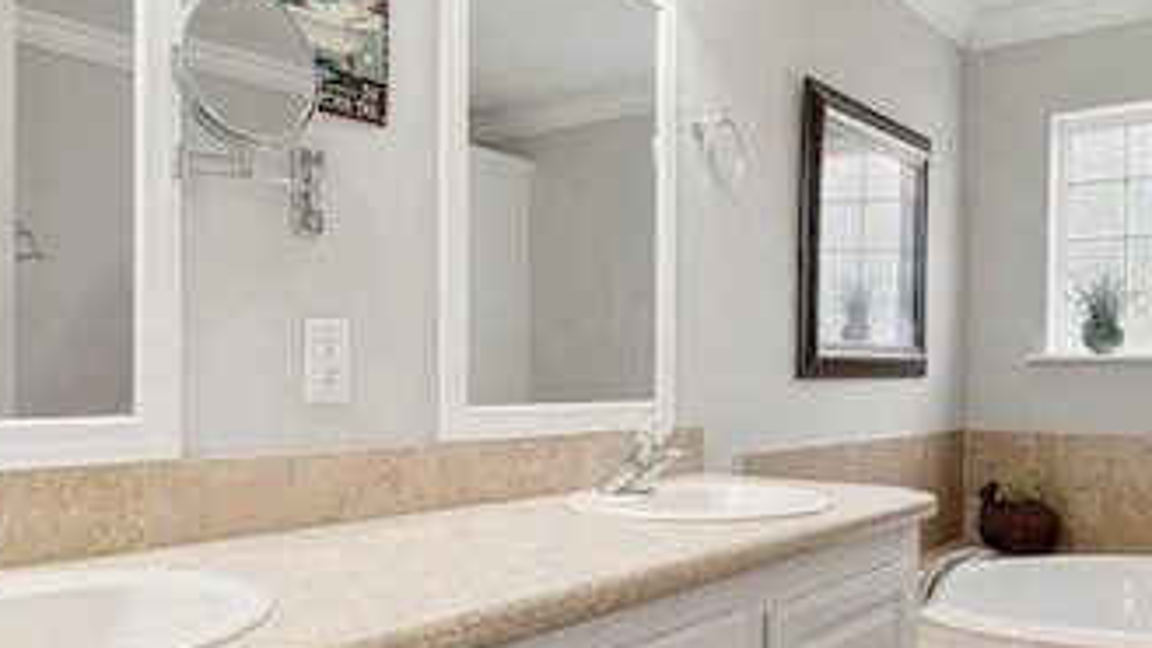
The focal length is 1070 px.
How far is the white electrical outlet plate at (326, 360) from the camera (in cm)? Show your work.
Opposite edges: (325, 316), (325, 405)
Real span ≈ 12.7 cm
Span in the image = 405 - 316 = 89 px
Distance = focal length · real span / span in the image = 1070 · 12.7 / 89 = 152.7 cm
